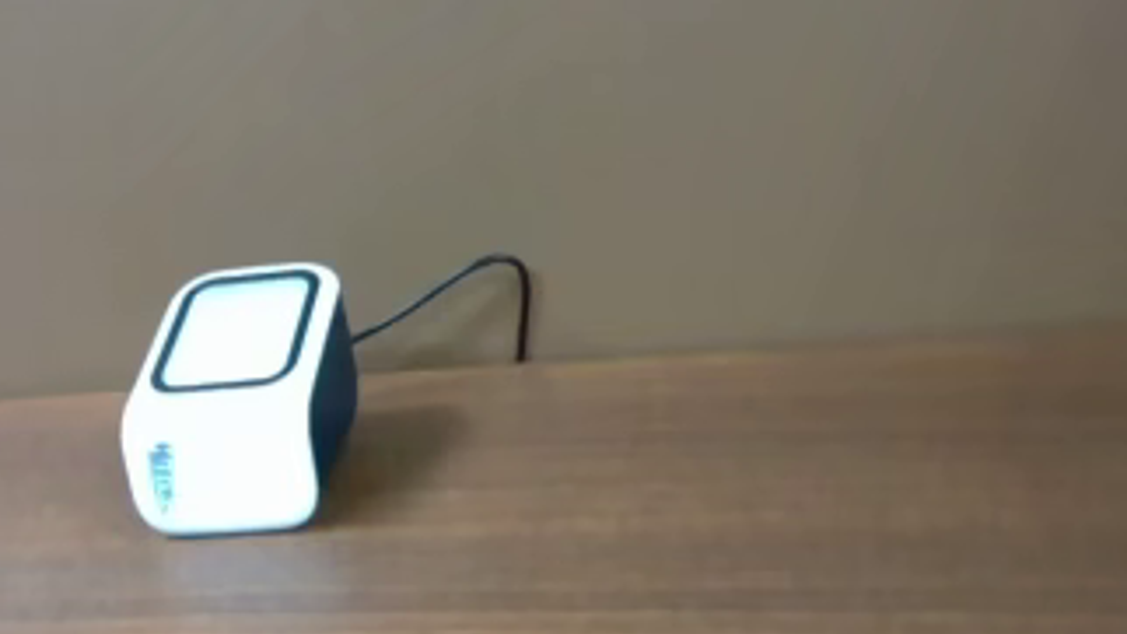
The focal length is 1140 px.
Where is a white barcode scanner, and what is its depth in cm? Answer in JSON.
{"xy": [246, 394], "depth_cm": 50.3}
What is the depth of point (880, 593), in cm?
41.4
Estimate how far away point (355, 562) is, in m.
0.483
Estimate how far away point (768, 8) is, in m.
0.549
